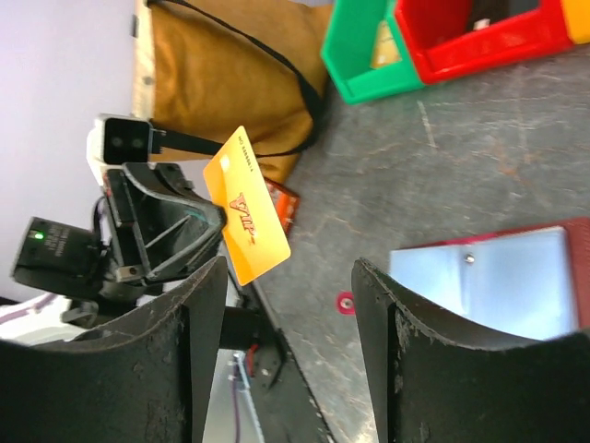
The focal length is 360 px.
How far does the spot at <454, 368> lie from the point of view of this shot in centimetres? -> 5.8 cm
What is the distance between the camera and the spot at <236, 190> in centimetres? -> 22.2 cm
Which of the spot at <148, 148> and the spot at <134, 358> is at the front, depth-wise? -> the spot at <134, 358>
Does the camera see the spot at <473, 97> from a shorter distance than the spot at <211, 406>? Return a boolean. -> true
